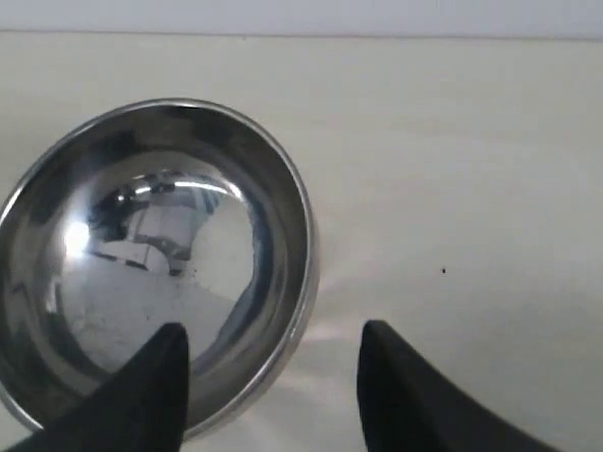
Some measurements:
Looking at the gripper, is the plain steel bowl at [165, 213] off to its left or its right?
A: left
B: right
A
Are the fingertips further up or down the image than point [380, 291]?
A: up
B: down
B
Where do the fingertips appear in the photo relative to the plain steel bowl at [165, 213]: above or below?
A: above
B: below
B
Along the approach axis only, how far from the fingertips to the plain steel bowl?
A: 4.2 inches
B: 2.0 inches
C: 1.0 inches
A
